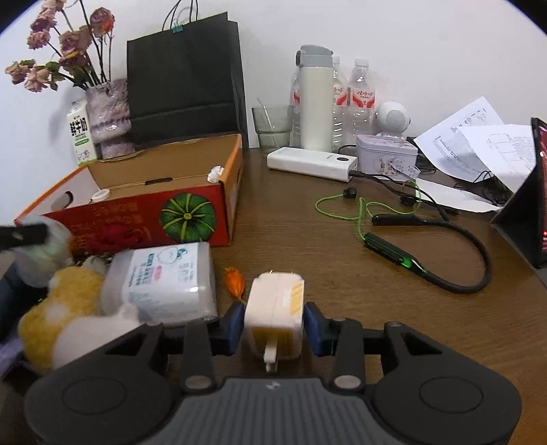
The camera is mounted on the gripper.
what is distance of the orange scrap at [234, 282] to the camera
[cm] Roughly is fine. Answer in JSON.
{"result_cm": 20}
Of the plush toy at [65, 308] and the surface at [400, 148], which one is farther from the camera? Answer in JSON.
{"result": "surface at [400, 148]"}
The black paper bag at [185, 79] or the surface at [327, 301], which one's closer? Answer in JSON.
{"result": "surface at [327, 301]"}
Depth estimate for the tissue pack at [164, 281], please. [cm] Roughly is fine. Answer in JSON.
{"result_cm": 16}
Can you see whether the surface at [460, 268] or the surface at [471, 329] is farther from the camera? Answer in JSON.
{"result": "surface at [460, 268]"}
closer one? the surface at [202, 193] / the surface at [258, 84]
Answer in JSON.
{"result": "surface at [202, 193]"}
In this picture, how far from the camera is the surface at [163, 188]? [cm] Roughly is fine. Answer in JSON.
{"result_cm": 40}
